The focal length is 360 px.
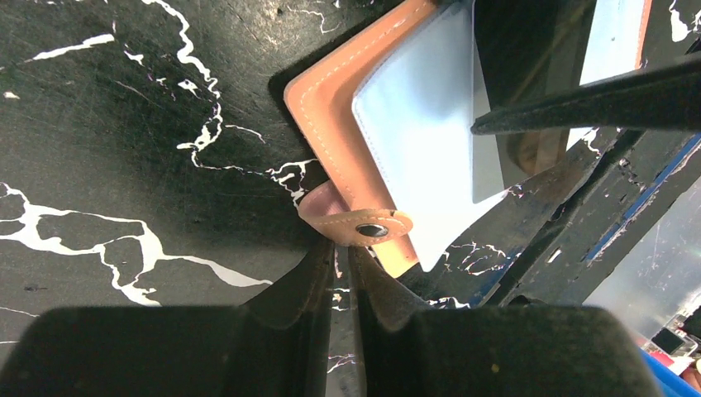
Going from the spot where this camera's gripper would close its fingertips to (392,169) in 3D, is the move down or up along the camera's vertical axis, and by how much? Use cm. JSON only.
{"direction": "up", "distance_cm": 2.9}

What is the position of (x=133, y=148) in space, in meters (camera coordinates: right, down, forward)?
(-0.059, -0.015, 0.100)

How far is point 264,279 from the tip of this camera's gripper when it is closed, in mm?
34

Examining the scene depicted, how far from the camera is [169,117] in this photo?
0.327 ft

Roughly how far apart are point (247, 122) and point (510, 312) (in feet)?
0.314

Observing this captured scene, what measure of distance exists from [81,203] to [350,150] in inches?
3.22

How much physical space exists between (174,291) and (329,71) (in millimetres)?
95

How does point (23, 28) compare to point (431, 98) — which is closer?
point (23, 28)

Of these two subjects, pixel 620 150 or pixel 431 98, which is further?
pixel 620 150

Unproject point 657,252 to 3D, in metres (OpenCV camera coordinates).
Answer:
(0.307, 0.050, 0.345)

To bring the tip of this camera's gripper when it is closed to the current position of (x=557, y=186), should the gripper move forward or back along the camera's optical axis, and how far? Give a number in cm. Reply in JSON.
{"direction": "forward", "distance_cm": 5.6}

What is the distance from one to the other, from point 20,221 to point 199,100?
0.059 metres

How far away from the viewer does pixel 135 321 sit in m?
0.032

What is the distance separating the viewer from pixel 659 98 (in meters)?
0.071

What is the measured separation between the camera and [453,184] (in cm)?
14.3

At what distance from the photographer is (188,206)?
0.115 metres

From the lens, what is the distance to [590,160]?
0.207 m

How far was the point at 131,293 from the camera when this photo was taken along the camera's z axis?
0.402 ft

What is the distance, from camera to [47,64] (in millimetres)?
83

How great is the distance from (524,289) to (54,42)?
294mm

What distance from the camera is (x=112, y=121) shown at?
94 millimetres

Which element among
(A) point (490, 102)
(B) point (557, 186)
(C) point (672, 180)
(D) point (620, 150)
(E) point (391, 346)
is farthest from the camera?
(C) point (672, 180)

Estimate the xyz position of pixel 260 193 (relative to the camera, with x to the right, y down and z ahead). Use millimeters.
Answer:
(-29, -3, 125)

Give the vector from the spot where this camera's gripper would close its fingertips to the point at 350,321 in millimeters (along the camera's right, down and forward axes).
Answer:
(6, 45, 37)

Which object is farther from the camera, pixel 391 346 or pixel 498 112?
pixel 498 112

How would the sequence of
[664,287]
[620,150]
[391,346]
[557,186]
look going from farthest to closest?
[664,287] > [620,150] > [557,186] > [391,346]

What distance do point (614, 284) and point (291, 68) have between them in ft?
1.237
